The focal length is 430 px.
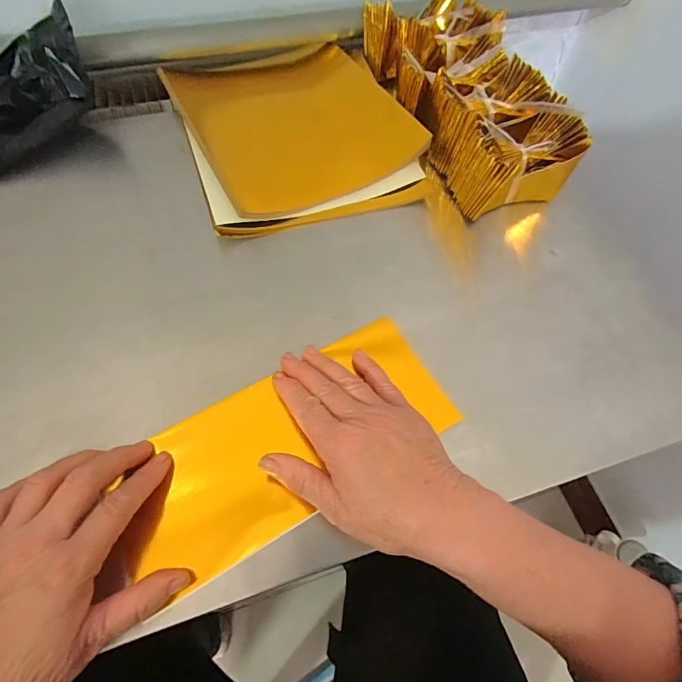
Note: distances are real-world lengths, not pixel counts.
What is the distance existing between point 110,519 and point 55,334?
165 millimetres

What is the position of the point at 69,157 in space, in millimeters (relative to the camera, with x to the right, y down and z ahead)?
(-303, -205, 476)

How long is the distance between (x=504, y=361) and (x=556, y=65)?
62.8cm

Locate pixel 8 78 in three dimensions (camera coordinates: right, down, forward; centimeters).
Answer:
(-33.8, -26.7, 43.5)

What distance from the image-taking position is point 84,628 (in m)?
0.236

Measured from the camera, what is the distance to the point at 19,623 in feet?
0.723

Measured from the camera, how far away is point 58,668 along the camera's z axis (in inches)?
8.88

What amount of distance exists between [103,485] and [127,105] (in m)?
0.445

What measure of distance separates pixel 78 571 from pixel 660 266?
85.5 centimetres

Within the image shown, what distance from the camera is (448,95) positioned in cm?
39.7

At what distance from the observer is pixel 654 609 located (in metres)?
0.240

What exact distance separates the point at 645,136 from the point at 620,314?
0.459 meters

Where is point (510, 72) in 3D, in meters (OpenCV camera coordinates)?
(0.168, -0.266, 0.423)

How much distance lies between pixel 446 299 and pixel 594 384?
14.0cm

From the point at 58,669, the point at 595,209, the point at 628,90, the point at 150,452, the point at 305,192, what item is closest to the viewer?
the point at 58,669

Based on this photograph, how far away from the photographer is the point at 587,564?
9.86 inches

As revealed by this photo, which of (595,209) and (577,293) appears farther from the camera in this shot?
(595,209)

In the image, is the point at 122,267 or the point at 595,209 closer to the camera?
the point at 122,267

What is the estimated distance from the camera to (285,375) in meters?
0.329

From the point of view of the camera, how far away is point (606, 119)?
2.287 ft

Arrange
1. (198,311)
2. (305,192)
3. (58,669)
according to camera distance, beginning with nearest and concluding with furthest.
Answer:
1. (58,669)
2. (198,311)
3. (305,192)

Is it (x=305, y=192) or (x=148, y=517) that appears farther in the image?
(x=305, y=192)

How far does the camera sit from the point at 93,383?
0.331 m
